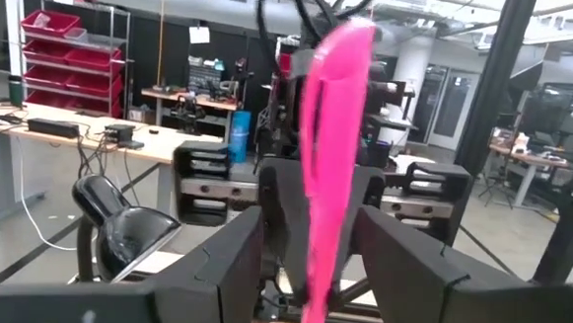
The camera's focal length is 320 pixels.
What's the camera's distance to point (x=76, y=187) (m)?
0.46 metres.
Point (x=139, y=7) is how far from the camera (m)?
4.65 metres.
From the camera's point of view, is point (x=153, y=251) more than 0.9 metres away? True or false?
False.
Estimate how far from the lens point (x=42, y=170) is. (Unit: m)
3.22 metres.
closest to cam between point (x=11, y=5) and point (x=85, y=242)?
Point (x=85, y=242).
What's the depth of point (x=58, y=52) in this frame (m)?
4.47 metres.
